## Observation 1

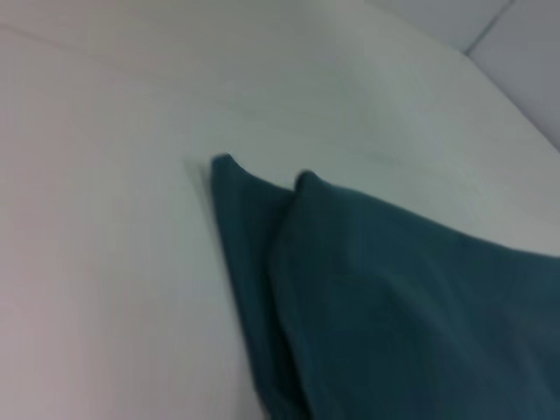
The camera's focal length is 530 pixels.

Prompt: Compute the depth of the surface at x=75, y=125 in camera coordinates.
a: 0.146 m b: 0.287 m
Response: b

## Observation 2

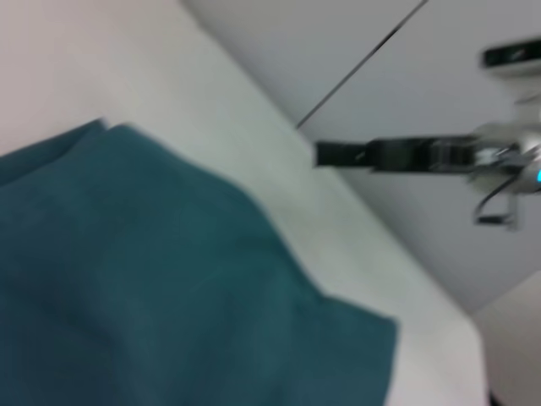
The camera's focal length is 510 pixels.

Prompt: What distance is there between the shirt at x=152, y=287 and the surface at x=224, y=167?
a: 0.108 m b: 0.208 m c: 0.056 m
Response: b

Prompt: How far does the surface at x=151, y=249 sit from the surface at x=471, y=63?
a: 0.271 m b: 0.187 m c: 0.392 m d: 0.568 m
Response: d

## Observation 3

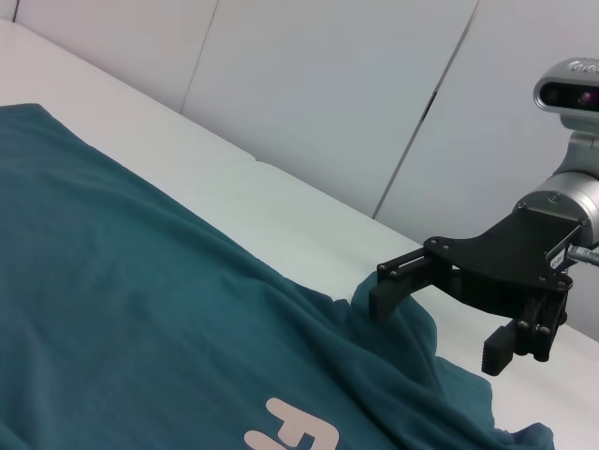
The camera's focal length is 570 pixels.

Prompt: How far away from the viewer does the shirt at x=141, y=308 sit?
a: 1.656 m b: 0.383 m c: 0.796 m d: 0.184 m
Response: b

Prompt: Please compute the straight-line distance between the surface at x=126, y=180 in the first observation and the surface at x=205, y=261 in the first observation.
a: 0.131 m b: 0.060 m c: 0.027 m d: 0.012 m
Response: b

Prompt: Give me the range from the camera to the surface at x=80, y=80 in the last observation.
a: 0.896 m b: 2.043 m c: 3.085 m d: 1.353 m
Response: a

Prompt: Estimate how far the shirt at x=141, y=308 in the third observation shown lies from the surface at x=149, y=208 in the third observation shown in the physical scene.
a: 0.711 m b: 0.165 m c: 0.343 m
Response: b

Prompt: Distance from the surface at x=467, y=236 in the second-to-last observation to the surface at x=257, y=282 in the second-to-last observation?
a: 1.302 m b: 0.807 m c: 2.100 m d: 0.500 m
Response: d

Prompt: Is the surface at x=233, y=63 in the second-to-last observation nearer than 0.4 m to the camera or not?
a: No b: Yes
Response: a

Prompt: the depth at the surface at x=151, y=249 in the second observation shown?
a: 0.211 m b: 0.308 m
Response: b

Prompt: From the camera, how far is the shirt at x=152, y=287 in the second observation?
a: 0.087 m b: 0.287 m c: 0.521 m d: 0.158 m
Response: b

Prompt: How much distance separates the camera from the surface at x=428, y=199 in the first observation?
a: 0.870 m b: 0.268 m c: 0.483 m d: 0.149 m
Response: c

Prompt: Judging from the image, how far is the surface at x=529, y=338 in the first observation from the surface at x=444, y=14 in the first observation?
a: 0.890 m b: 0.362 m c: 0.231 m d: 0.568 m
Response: a

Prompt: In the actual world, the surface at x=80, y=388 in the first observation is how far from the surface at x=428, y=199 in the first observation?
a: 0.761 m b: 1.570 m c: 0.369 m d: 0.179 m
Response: c

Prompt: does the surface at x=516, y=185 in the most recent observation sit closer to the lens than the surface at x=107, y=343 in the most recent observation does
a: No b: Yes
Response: a

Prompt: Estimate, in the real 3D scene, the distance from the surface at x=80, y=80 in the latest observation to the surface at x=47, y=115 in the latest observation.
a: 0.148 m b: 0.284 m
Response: b

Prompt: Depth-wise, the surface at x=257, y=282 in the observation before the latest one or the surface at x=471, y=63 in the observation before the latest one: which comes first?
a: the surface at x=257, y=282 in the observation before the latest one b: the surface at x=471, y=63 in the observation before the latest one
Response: a

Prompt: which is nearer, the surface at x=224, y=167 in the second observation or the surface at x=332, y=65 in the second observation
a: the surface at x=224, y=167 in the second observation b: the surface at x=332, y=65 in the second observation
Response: a

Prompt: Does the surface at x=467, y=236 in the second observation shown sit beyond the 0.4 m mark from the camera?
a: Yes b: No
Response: a

